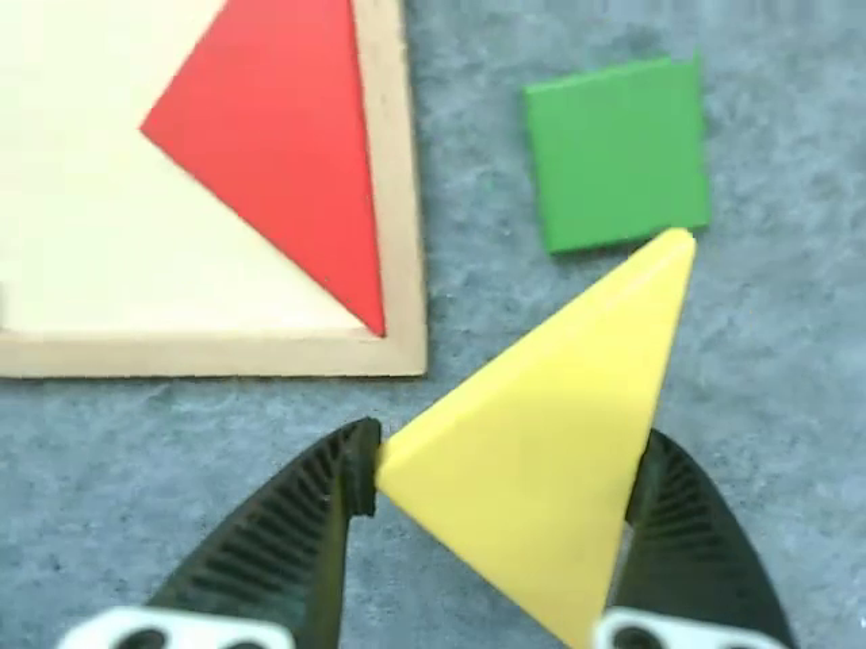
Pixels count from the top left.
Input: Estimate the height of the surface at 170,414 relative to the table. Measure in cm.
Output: 0.0
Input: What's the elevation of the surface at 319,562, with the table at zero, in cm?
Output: 7.2
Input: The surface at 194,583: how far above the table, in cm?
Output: 7.8
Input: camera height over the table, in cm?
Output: 14.1
